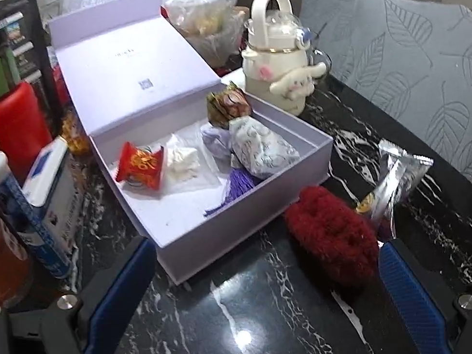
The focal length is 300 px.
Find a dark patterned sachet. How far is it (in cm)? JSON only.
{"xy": [228, 103], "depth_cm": 36.9}
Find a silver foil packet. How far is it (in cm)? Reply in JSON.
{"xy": [399, 175], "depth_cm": 27.8}
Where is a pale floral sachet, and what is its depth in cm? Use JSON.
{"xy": [263, 148], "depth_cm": 30.9}
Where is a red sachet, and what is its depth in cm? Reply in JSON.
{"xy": [140, 163], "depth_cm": 32.1}
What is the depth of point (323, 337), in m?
0.21
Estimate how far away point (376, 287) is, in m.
0.24
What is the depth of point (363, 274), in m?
0.21
